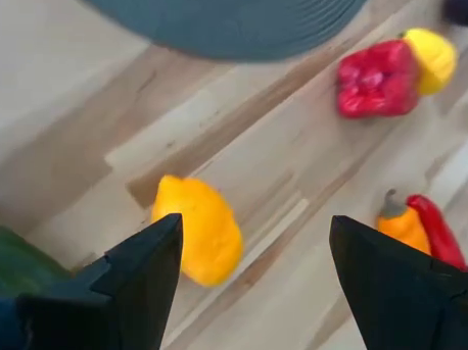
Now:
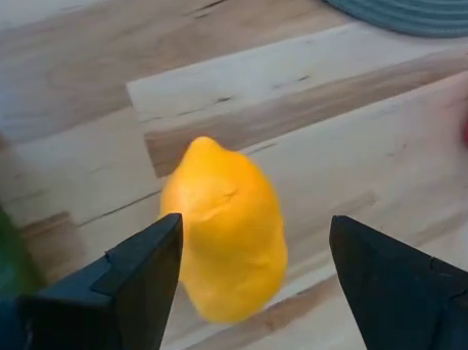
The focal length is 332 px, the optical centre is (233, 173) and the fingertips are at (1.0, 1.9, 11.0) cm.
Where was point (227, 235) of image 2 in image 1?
[200, 232]
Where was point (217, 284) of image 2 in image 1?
[203, 261]
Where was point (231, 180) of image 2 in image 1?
[190, 198]
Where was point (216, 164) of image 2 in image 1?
[178, 191]
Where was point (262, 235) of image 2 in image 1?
[219, 225]
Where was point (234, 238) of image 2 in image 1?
[205, 232]
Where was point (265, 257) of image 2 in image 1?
[225, 237]
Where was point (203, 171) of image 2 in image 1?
[172, 198]
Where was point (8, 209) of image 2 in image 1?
[56, 262]
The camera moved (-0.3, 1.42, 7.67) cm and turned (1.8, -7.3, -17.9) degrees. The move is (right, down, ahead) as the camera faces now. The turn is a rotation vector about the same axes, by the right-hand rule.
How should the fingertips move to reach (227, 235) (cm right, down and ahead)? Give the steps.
Match in image 1: (200, 232)
Lens distortion: small
Without the rotation = (200, 232) rotated by (-1.8, 7.3, 17.9) degrees = (224, 236)
Disparity in x = 224 - 227 = -3 px, too small to triangulate
Depth by eye ~ 12.0 cm
Right of the camera = (x - centre x) * depth / focal length = (227 - 233) * 12.0 / 332 = -0.2 cm
Down from the camera = (y - centre y) * depth / focal length = (235 - 173) * 12.0 / 332 = 2.2 cm
From the fingertips = (right, down, depth) - fingertips = (-0.2, 2.2, 12.0) - (1.0, 1.9, 11.0) = (-1.2, 0.3, 1.0) cm
Between the fingers? maybe
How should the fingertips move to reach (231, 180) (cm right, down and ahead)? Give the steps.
Match in image 1: (190, 198)
Lens distortion: small
Without the rotation = (190, 198) rotated by (-1.8, 7.3, 17.9) degrees = (225, 200)
Disparity in y = 200 - 180 = 20 px
Pixels from centre = 200 - 173 = 27 px
Depth = (focal length * move down - pixels from centre * move ahead) / disparity = (332 * 1.42 - 27 * 7.67) / 20 = (471.44 - 207.09) / 20 = 264.35 / 20 = 13.2 cm
Right of the camera = (x - centre x) * depth / focal length = (231 - 233) * 13.2 / 332 = -0.1 cm
Down from the camera = (y - centre y) * depth / focal length = (180 - 173) * 13.2 / 332 = 0.3 cm
From the fingertips = (right, down, depth) - fingertips = (-0.1, 0.3, 13.2) - (1.0, 1.9, 11.0) = (-1.1, -1.6, 2.2) cm
Between the fingers? no
